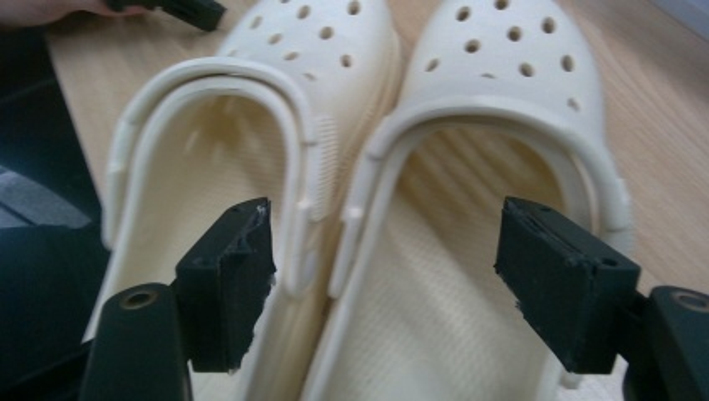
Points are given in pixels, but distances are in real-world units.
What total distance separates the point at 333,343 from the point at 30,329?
8.80 inches

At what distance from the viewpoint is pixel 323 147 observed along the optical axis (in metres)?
0.122

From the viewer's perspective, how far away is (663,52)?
227 mm

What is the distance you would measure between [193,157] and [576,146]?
0.176 metres

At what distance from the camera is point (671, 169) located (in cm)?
19.8

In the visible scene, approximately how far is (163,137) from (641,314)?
160 mm

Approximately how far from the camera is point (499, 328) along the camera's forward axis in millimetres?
178

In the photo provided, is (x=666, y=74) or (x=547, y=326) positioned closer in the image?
(x=547, y=326)

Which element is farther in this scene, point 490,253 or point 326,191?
point 490,253

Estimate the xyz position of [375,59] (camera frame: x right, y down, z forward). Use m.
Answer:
(0.011, -0.070, 0.181)

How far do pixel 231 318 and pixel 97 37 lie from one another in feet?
1.078

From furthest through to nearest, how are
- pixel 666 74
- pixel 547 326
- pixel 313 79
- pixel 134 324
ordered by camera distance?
pixel 666 74
pixel 313 79
pixel 547 326
pixel 134 324

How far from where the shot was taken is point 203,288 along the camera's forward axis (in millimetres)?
70

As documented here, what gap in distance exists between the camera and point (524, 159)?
0.195m

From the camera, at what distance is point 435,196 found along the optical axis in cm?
20.4

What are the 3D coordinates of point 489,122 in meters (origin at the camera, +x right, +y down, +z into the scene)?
(0.040, -0.023, 0.107)

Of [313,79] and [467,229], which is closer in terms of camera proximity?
[313,79]

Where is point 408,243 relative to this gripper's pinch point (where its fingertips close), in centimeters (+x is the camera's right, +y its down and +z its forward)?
(2.1, 1.7, 8.7)

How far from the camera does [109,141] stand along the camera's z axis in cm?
25.2

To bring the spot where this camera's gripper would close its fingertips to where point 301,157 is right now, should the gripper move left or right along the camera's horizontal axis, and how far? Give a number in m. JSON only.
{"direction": "left", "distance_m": 0.026}

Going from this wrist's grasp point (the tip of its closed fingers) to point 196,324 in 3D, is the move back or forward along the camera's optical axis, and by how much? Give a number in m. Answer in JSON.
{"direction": "back", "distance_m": 0.041}

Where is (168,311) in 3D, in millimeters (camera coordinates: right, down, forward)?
(-33, 20, 64)

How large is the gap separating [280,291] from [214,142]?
110 mm

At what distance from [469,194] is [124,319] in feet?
0.576

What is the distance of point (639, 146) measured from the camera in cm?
20.5

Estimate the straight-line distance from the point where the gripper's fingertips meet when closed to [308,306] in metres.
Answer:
0.069

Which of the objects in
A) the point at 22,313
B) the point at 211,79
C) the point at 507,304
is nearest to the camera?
the point at 211,79
